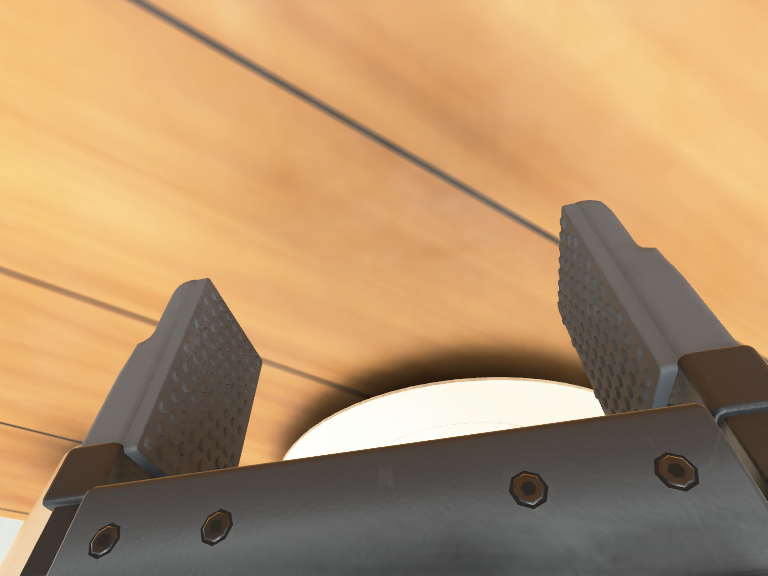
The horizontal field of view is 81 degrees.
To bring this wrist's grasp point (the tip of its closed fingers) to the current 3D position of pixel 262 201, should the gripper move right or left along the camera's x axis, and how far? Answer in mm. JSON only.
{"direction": "left", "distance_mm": 48}

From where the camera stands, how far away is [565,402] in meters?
0.226

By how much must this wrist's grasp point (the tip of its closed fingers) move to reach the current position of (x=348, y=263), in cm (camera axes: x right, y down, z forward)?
(-1.7, -1.2, 5.8)

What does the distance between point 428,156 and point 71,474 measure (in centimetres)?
13.2

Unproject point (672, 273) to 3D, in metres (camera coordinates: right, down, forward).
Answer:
(0.056, -0.003, 0.087)

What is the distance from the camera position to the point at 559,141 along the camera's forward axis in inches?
6.11

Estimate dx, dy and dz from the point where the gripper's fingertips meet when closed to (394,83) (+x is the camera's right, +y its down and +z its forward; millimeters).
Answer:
(1, -66, 11)

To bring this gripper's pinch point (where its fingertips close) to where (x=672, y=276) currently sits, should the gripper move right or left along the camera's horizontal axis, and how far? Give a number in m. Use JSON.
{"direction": "right", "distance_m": 0.053}

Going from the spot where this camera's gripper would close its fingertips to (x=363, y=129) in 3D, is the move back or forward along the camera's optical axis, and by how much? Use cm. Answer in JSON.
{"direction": "forward", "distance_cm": 2.1}

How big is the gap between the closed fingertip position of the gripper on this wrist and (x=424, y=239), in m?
0.056

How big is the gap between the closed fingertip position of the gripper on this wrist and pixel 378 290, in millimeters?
68

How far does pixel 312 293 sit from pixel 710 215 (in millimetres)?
163

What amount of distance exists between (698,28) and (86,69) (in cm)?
18.5

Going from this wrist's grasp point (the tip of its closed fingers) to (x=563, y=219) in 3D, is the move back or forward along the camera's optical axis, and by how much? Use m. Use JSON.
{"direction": "back", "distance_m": 0.020}

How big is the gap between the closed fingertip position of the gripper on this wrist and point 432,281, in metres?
0.067

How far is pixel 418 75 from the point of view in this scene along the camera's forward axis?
0.141m

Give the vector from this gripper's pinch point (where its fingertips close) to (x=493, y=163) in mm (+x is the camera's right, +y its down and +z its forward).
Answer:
(37, -46, 29)

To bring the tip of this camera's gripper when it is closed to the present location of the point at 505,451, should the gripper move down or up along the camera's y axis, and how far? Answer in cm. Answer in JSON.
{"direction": "down", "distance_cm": 2.1}

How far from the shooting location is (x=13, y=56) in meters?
0.137

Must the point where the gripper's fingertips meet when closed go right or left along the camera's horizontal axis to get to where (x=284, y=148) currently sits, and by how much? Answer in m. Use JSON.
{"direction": "left", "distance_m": 0.036}
